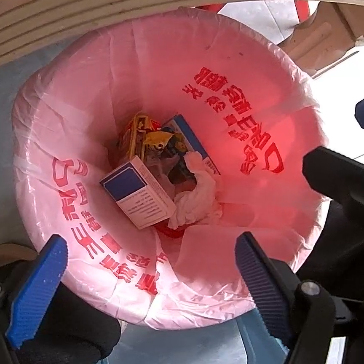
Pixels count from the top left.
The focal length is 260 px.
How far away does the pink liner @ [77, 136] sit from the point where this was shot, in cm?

25.4 cm, roughly.

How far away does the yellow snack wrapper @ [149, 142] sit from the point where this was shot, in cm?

34.0 cm, roughly.

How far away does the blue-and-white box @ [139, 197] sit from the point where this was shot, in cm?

31.9 cm, roughly.

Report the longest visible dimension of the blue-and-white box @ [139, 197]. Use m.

Around 0.089 m, longest side.

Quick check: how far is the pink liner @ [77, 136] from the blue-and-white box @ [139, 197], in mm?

The distance is about 110 mm.

